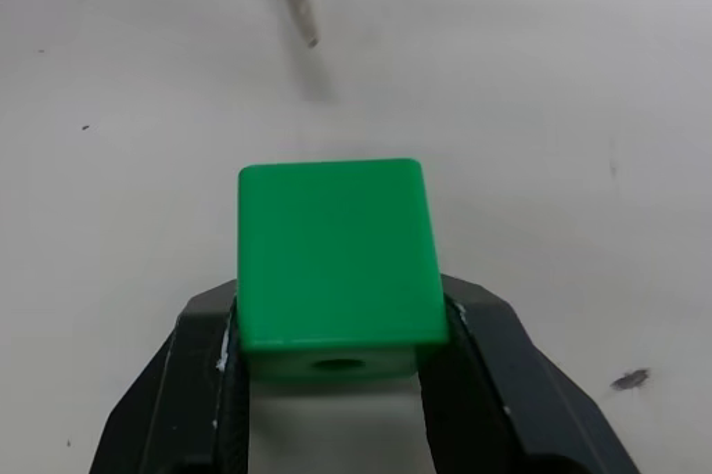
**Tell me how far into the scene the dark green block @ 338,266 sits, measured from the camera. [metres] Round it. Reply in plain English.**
The dark green block @ 338,266 is at a depth of 0.07 m.

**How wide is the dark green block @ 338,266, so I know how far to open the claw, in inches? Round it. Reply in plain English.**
The dark green block @ 338,266 is approximately 1 in in width.

